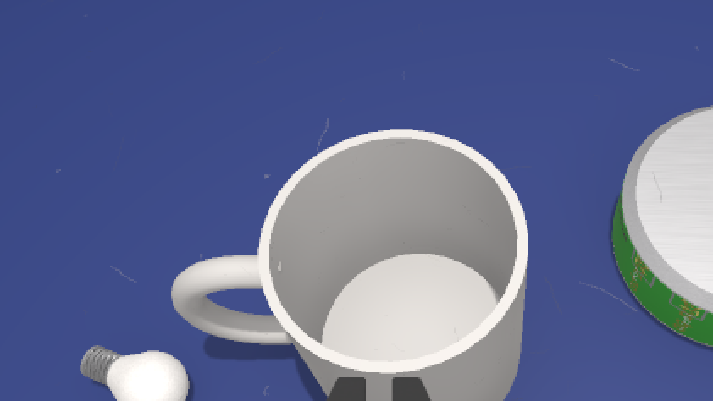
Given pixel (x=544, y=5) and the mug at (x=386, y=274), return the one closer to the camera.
The mug at (x=386, y=274) is the nearer one.
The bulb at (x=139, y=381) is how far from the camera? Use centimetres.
Its depth is about 27.6 centimetres.
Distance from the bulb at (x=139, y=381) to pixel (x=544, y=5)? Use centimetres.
That's roughly 23.4 centimetres.
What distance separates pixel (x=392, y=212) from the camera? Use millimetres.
Maybe 278 millimetres.
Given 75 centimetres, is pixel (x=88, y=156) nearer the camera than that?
yes
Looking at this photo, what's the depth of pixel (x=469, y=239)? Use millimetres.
280 millimetres from the camera.
